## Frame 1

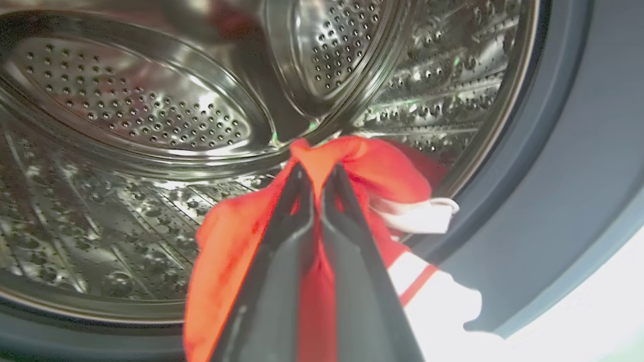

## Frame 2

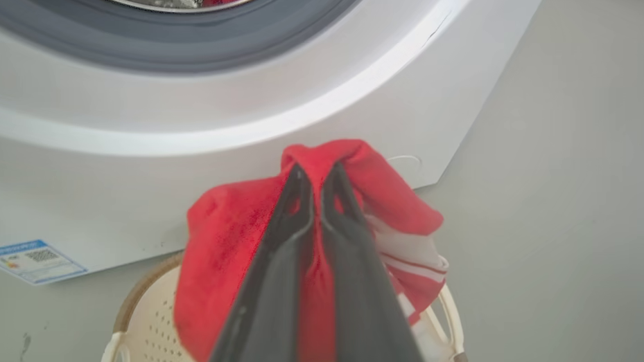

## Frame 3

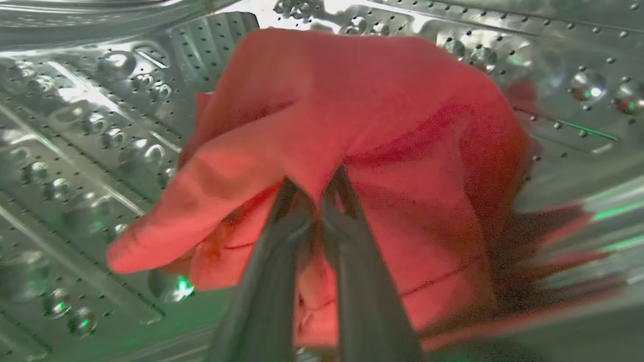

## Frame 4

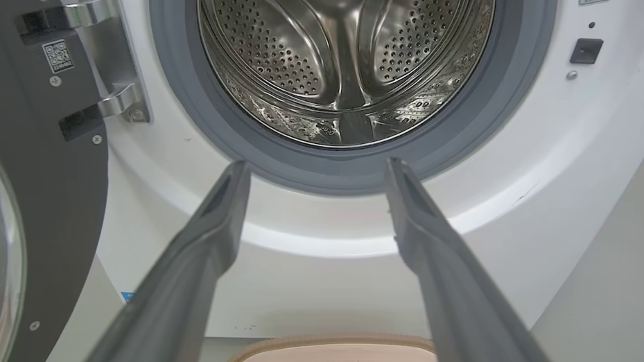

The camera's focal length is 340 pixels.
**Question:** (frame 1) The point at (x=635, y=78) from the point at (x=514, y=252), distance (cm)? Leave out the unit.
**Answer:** 11.4

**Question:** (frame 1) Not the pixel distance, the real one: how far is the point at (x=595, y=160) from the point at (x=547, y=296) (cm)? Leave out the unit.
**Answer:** 7.9

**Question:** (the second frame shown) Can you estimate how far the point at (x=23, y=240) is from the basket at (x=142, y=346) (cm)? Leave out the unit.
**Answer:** 17.4

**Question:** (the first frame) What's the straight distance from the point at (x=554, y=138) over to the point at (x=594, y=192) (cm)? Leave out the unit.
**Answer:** 3.8

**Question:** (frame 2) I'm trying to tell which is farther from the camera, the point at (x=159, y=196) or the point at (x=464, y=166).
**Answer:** point at (x=464, y=166)

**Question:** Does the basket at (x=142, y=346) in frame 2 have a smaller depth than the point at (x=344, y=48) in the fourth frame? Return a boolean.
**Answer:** True

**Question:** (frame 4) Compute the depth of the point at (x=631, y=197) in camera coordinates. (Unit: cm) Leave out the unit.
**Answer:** 84.2

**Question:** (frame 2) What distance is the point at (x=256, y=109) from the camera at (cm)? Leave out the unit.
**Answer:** 33.0

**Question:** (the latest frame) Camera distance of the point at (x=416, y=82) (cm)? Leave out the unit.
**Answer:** 68.2

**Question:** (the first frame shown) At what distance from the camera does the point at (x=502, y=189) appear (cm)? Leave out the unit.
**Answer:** 22.7

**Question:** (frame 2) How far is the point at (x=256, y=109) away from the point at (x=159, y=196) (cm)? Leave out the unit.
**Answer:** 14.5

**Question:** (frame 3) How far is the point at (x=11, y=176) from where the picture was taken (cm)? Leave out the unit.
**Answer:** 19.9

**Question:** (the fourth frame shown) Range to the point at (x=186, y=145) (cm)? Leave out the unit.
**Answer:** 34.9

